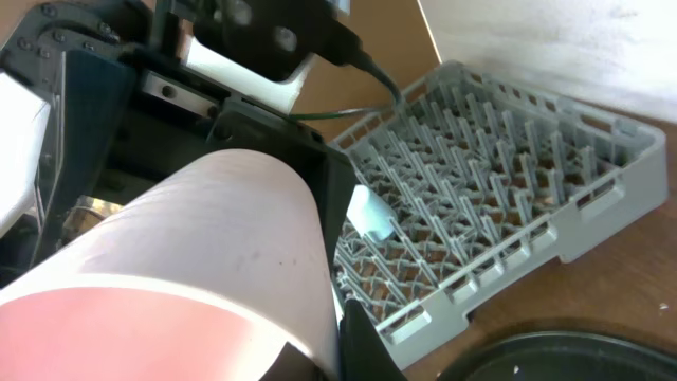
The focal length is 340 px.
What depth would a depth sensor at the camera report for point (412, 225)?
Answer: 62.0 centimetres
Quick one: depth of point (504, 48)?
Answer: 72.6 centimetres
How far away does point (209, 342) sit from the point where this was shot?
Answer: 10.4 centimetres
Please determine whether point (511, 345) is closer to the camera than point (512, 94).
Answer: Yes
Depth estimate for point (584, 51), please.
Answer: 56.8 centimetres
From this vantage point, how far off is point (438, 173)?
Answer: 68.1 centimetres
Distance of point (209, 342) relative to point (504, 48)?
Answer: 81.6 centimetres
